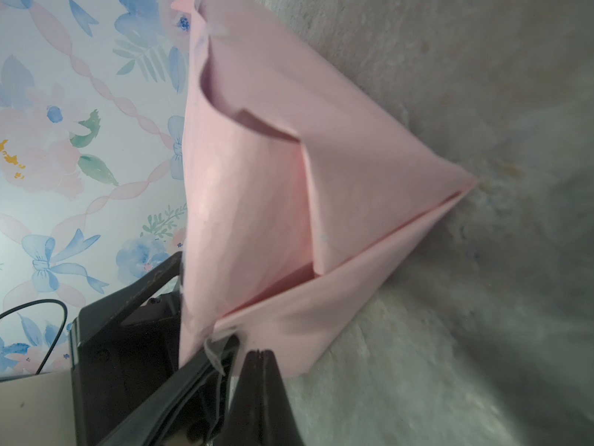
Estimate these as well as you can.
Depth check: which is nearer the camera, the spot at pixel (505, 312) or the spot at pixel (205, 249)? spot at pixel (205, 249)
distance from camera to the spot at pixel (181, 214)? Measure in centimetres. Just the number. 62.3
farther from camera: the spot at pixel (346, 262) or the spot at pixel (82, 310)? spot at pixel (82, 310)
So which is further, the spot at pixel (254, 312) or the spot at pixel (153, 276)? spot at pixel (153, 276)
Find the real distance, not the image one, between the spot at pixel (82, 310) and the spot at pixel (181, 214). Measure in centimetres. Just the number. 53.5
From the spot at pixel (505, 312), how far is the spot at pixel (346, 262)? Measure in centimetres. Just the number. 4.7
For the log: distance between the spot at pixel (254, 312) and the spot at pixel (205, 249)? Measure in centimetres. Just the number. 3.3
